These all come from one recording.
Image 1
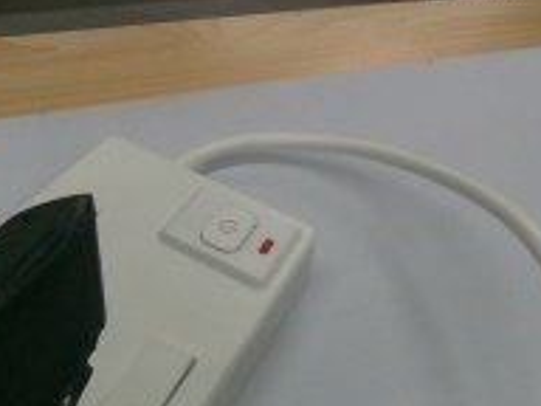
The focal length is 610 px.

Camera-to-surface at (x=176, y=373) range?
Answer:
It's roughly 16.3 cm from the lens.
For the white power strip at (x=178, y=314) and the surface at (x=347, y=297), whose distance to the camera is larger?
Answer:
The surface at (x=347, y=297), by depth.
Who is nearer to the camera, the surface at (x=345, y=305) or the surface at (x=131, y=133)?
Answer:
The surface at (x=345, y=305), by the look of it.
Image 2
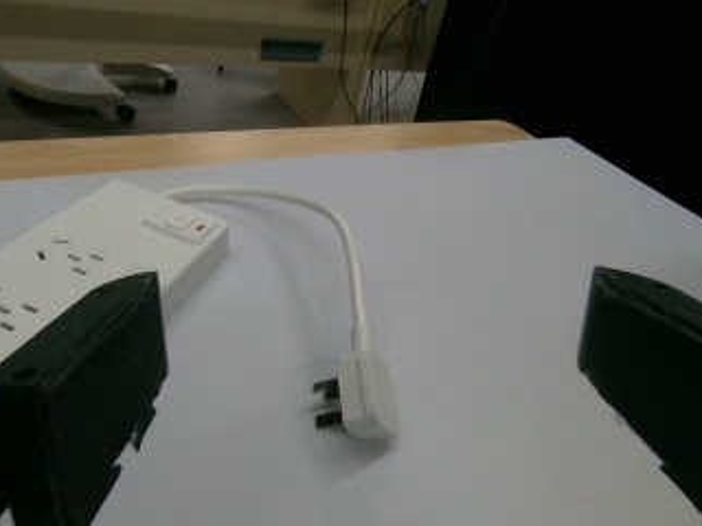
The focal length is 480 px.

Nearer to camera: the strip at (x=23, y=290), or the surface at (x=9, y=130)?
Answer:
The strip at (x=23, y=290) sits closer.
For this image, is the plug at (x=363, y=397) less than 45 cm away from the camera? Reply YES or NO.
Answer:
YES.
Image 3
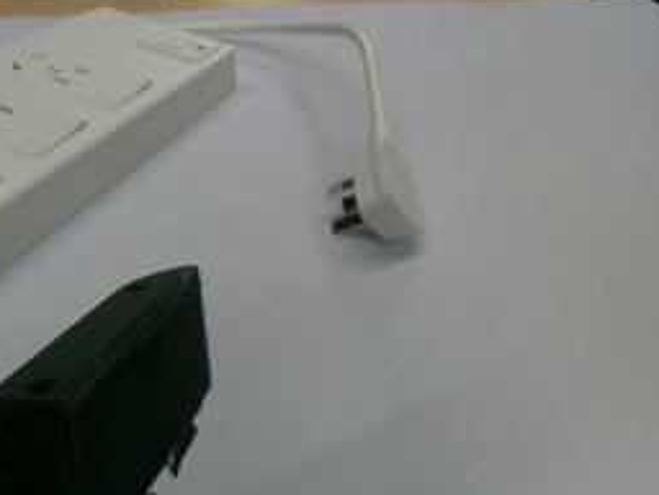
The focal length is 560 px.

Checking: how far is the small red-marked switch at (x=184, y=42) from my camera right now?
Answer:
The camera is 30.9 cm from the small red-marked switch at (x=184, y=42).
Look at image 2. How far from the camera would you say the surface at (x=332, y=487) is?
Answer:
It's about 20.9 cm away.
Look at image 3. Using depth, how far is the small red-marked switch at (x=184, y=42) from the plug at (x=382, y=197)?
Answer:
Roughly 15.9 cm.
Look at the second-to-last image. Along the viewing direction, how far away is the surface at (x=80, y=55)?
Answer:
Somewhere near 120.8 cm.
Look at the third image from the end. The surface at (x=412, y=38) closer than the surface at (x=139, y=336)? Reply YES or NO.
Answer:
NO.
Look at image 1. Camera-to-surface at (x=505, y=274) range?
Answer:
I'd estimate 23.3 cm.
